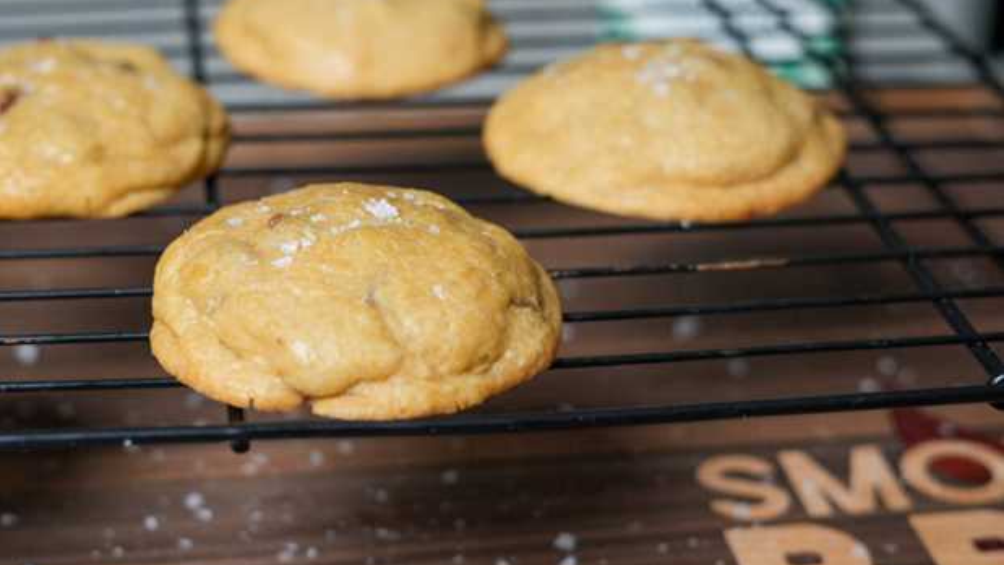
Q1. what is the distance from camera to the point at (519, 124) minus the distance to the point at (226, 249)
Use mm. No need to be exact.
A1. 92

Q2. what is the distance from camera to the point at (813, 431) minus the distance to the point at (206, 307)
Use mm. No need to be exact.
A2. 73

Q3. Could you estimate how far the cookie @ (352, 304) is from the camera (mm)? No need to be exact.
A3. 409

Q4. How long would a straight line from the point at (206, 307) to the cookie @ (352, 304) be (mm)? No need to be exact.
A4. 32

